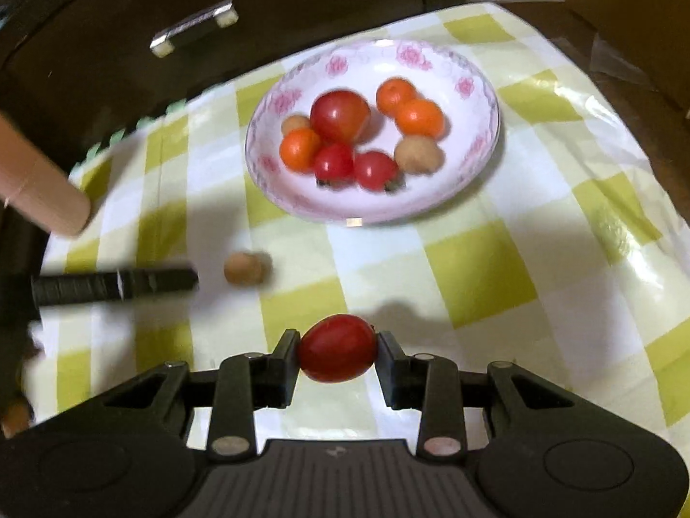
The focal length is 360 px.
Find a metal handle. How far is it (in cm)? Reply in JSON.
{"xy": [194, 28], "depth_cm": 27.6}
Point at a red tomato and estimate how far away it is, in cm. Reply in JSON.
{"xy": [336, 347], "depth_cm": 13.1}
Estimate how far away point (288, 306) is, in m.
0.23
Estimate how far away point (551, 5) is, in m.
0.61
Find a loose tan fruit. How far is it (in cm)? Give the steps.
Location: (246, 266)
Edges: (223, 270), (272, 269)
Apparent size = sqrt((272 - 223)**2 + (270 - 269)**2) = 49 px
Actual size ~ 3.4 cm
Distance from the camera = focal length * actual size / apparent size = 360 * 3.4 / 49 = 25.0 cm
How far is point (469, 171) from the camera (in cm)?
19.9
